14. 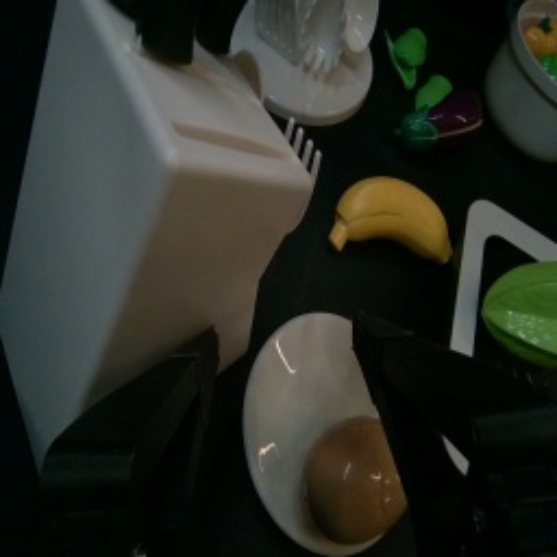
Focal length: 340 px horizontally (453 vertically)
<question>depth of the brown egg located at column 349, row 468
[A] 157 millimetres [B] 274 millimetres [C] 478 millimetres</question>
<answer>A</answer>
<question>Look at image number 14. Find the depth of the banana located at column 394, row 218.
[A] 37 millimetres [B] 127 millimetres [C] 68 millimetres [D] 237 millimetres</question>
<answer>D</answer>
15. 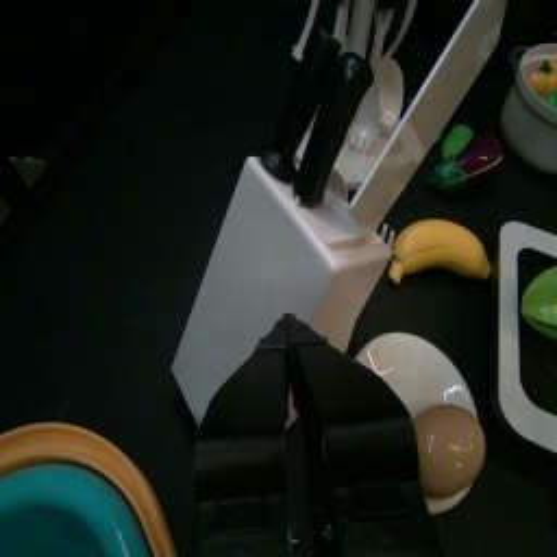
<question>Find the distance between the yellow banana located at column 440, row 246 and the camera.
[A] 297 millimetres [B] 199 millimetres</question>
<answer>A</answer>
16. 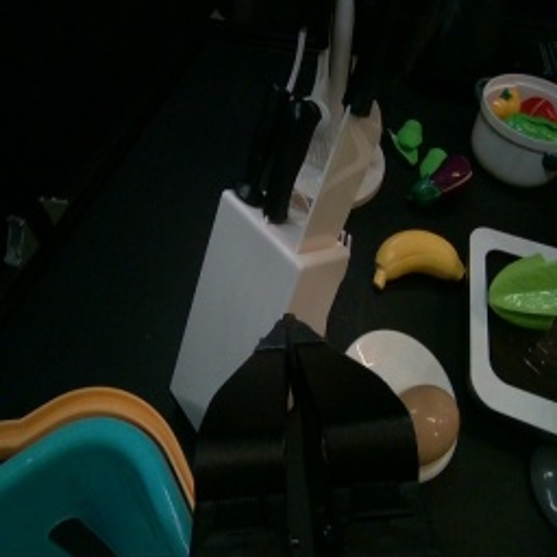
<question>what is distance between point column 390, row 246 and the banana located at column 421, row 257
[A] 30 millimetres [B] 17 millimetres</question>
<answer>A</answer>
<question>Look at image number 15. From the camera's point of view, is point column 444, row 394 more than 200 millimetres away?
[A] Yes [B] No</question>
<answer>A</answer>
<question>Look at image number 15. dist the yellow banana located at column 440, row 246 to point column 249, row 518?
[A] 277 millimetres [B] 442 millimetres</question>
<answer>A</answer>
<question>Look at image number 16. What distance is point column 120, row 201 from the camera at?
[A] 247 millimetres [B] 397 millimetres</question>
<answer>B</answer>
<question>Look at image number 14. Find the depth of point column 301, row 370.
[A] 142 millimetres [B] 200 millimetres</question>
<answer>B</answer>
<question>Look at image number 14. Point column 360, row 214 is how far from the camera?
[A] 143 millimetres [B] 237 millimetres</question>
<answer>B</answer>
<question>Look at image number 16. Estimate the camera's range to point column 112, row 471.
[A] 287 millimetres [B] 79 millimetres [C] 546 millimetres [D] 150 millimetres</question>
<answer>D</answer>
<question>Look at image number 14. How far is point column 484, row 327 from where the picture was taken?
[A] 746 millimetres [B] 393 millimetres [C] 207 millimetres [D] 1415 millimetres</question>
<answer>C</answer>
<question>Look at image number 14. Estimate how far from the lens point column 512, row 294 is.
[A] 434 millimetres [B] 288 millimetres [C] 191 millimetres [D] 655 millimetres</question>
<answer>C</answer>
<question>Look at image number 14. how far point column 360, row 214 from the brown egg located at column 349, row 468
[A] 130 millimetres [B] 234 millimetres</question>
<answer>A</answer>
